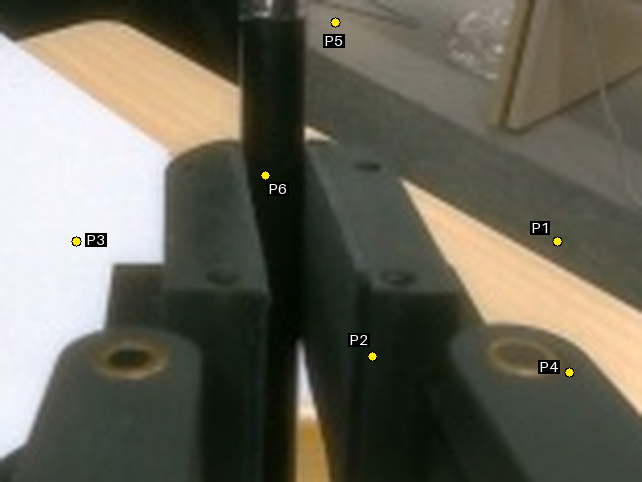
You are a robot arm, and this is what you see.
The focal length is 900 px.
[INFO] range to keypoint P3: 36 cm.
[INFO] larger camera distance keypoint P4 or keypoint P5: Keypoint P5.
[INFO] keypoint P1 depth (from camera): 177 cm.
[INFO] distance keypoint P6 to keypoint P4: 4 cm.
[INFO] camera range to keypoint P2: 8 cm.
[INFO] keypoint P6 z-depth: 9 cm.
